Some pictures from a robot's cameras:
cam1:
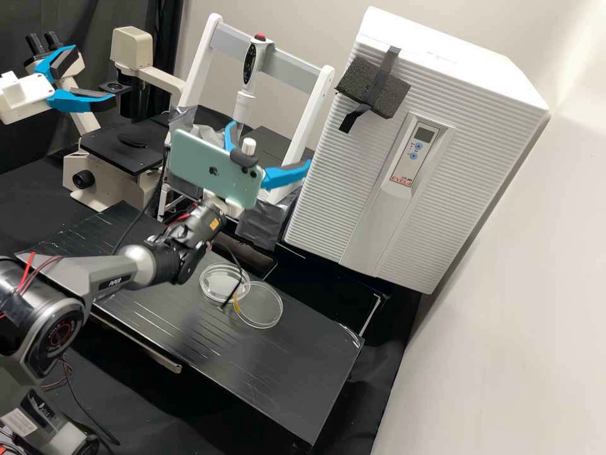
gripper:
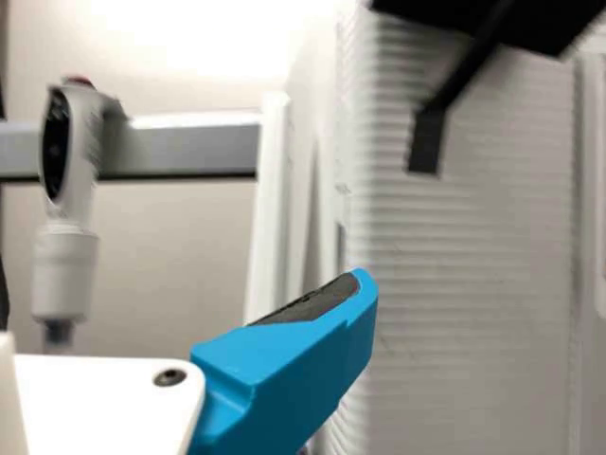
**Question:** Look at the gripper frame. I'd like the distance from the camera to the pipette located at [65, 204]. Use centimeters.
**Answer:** Looks like 27.8 centimetres.

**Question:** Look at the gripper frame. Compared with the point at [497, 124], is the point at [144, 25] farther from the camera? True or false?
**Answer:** true

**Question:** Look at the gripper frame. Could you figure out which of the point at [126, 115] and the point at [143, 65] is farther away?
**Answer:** The point at [143, 65] lies farther out.

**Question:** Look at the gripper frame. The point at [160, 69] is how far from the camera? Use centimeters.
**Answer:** I'd say 104.2 centimetres.

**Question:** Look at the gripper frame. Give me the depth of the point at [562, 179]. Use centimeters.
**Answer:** I'd say 22.4 centimetres.

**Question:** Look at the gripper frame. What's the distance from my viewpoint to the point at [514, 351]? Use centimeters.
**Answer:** The camera is 21.8 centimetres from the point at [514, 351].

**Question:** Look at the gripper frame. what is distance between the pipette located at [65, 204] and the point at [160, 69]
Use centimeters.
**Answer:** approx 87.7 centimetres

